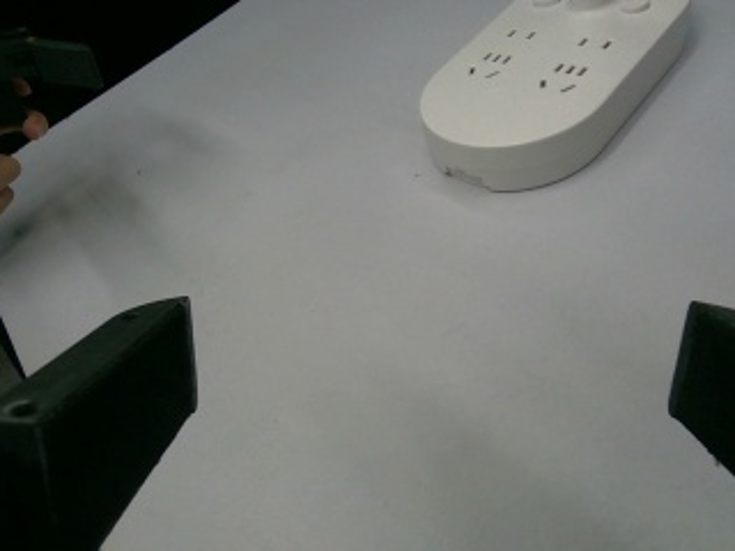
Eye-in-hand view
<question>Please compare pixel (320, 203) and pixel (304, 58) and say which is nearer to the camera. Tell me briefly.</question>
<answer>Of the two, pixel (320, 203) and pixel (304, 58), the one nearest the camera is pixel (320, 203).</answer>
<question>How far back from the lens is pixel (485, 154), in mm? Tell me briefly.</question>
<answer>In this image, the depth of pixel (485, 154) is roughly 235 mm.</answer>
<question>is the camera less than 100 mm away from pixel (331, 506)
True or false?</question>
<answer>false</answer>
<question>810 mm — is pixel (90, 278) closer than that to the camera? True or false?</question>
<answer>true</answer>
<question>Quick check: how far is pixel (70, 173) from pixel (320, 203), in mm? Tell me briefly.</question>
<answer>Measured in 3D, the distance from pixel (70, 173) to pixel (320, 203) is 266 mm.</answer>
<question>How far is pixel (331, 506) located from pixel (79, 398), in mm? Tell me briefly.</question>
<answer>In the real scene, pixel (331, 506) and pixel (79, 398) are separated by 143 mm, point to point.</answer>
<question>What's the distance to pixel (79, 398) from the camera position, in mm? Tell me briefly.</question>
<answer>The distance from the camera to pixel (79, 398) is 63 mm.</answer>
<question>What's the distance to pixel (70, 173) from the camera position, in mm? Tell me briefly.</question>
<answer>Measured from the camera, pixel (70, 173) is 430 mm away.</answer>
